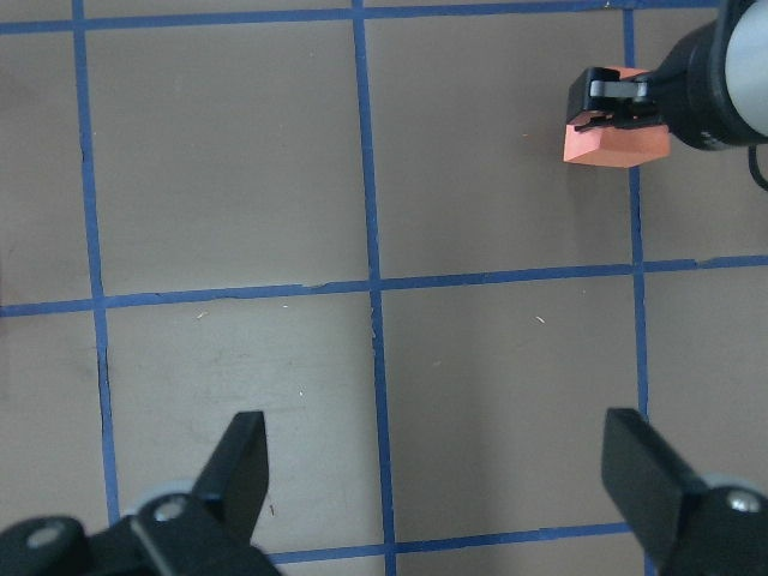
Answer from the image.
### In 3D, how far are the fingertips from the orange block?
33.8 cm.

